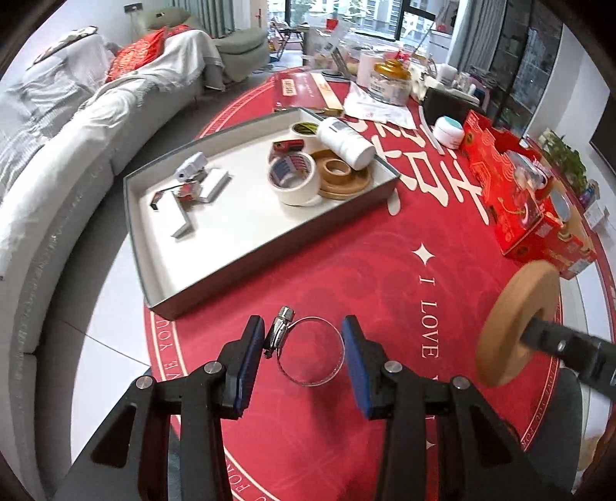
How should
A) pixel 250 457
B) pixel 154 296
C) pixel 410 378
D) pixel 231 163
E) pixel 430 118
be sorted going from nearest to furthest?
1. pixel 410 378
2. pixel 250 457
3. pixel 154 296
4. pixel 231 163
5. pixel 430 118

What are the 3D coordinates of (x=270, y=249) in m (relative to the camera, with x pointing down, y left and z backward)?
(-0.012, 0.026, -0.196)

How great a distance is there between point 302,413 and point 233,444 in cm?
6.1

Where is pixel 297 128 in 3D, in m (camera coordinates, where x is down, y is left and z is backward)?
(-0.184, 0.008, -0.288)

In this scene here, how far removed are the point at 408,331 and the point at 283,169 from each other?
0.206 metres

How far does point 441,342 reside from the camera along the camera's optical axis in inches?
7.15

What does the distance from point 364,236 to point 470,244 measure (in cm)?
14.5

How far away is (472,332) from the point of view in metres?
0.185

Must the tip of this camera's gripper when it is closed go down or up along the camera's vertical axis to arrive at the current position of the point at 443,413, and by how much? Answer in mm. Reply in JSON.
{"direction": "down", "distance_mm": 17}

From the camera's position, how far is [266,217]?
237 mm

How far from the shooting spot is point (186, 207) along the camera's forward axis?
241mm

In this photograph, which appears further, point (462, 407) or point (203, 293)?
point (203, 293)

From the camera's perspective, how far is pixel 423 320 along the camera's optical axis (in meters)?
0.192

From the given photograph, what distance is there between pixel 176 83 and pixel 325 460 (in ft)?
4.593

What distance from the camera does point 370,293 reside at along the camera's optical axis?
204 mm

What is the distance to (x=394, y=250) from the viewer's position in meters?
0.228

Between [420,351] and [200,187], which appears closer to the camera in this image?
[420,351]

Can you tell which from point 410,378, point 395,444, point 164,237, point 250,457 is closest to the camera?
point 395,444

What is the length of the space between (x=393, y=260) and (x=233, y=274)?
0.151 meters

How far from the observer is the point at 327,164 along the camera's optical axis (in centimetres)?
26.4

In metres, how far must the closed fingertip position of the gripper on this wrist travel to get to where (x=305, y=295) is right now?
0.071

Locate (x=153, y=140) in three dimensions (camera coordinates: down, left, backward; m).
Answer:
(-0.714, 0.865, -1.033)

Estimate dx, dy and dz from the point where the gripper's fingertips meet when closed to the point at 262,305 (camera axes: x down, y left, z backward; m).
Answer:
(0.001, 0.034, -0.065)

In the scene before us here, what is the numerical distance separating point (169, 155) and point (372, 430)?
1.222 ft

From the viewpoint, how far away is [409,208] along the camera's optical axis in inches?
10.21

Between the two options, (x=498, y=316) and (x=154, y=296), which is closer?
(x=498, y=316)

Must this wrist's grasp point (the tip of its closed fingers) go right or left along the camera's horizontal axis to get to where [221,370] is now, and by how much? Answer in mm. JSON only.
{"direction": "left", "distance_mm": 28}
